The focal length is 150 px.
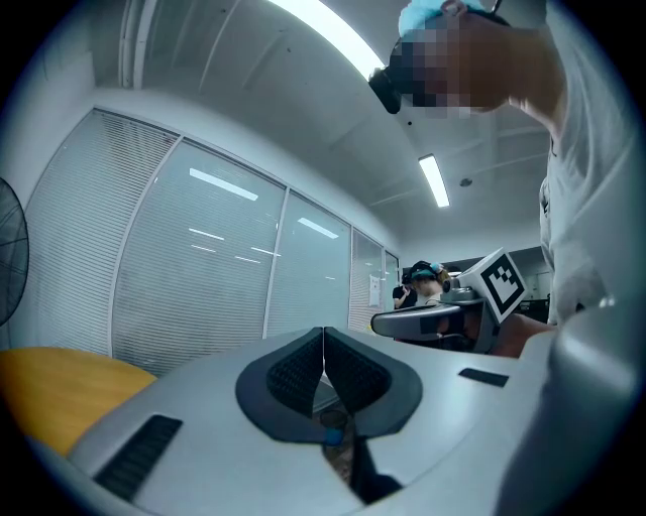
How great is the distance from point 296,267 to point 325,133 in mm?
2013

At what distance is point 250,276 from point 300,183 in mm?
1128

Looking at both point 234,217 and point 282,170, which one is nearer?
point 234,217

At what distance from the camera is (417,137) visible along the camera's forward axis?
1.778 m

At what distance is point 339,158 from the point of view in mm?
2262

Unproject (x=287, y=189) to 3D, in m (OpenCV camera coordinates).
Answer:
(-0.353, -0.667, 1.430)

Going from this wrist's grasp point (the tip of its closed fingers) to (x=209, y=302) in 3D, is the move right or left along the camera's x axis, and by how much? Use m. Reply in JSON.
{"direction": "left", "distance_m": 0.768}

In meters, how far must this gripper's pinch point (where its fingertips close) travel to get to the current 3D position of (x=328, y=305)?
1.571

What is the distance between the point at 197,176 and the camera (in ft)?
2.851

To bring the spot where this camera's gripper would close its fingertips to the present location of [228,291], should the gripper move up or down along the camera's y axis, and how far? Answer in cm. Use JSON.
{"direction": "down", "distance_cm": 19.7}

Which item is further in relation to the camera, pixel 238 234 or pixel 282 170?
pixel 282 170

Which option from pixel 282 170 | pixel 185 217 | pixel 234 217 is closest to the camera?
pixel 185 217

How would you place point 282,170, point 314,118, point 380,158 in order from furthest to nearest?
point 380,158 → point 314,118 → point 282,170

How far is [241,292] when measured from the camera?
1034 millimetres

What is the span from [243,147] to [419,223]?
3720mm

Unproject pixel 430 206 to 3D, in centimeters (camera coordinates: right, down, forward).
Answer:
(252.0, -118.5, 303.9)

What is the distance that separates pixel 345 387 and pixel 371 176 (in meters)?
3.127

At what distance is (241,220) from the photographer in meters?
1.101

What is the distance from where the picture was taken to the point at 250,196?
117.4 centimetres

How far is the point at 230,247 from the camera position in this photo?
3.347ft

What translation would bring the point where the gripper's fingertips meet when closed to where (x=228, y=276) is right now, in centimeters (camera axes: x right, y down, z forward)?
(-67.9, 9.0, 87.6)

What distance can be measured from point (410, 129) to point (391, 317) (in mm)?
2775

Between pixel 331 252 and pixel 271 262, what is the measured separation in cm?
75.3

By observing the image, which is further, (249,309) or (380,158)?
(380,158)

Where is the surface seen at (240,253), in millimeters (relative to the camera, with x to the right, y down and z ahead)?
(-616, -24, 1069)

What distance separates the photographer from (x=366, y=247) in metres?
2.365

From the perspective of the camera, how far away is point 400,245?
11.615 ft
